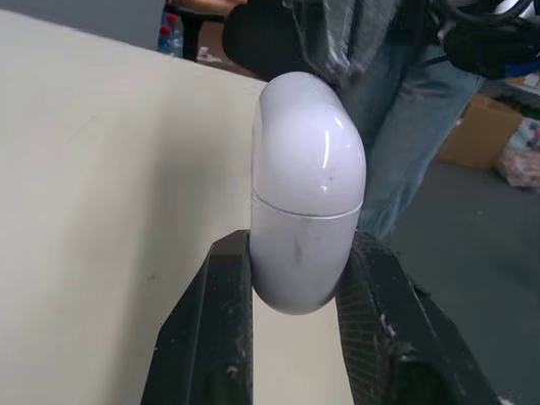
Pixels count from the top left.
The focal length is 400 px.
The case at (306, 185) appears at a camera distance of 6.7 cm.
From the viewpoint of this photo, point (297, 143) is 6.9 cm away.
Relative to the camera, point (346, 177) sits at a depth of 6.8 cm.
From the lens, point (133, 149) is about 29.1 cm away.
